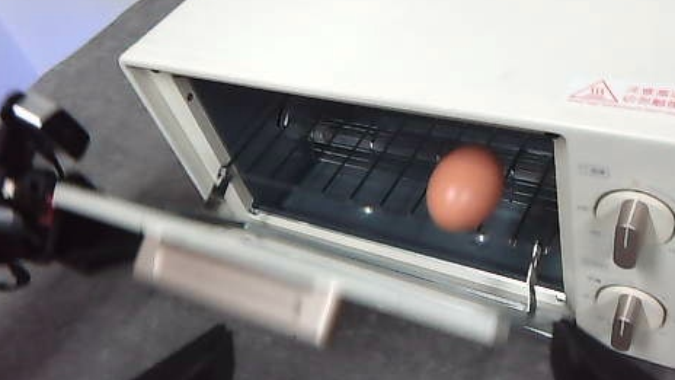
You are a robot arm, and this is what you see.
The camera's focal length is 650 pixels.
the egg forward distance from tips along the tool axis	26 centimetres
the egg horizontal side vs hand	right
